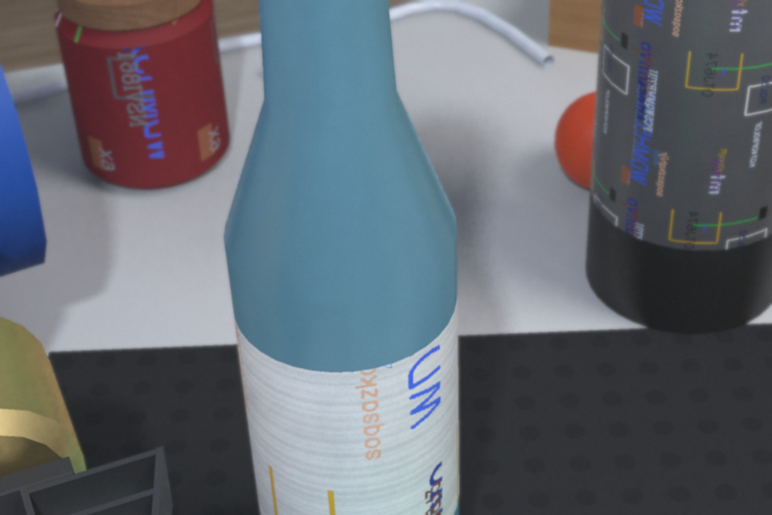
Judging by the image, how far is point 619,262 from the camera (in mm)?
529

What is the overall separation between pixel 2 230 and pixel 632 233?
223mm

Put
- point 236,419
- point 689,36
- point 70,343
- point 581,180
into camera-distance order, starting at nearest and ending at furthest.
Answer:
point 689,36, point 236,419, point 70,343, point 581,180

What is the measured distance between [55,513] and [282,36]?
0.125 metres

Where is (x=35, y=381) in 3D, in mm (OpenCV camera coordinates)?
(-85, 30, 342)

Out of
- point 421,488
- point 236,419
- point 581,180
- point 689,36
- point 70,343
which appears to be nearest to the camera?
point 421,488

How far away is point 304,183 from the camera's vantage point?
0.331 meters

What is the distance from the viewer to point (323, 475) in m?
0.377

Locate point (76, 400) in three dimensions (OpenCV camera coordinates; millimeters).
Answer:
(-113, 52, 516)

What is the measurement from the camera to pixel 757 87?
18.40 inches

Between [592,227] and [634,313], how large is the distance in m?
0.037

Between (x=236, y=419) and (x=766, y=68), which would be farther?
(x=236, y=419)

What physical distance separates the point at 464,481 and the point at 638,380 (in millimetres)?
81

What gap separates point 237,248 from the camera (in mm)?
349

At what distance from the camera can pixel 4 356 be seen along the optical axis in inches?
13.49

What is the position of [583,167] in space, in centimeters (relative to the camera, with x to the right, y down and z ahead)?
(8.2, -3.7, 58.7)

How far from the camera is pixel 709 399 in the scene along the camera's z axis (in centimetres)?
50.4

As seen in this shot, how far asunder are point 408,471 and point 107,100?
0.888 ft

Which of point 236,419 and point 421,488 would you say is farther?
point 236,419

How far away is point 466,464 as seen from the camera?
484 millimetres

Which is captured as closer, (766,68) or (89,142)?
(766,68)

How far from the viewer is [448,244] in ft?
1.157

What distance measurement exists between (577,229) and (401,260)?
25.9 cm
